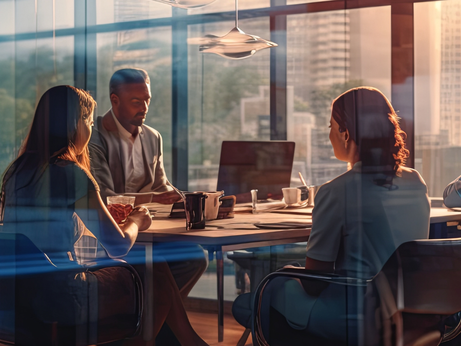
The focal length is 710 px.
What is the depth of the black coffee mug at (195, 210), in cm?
253.3
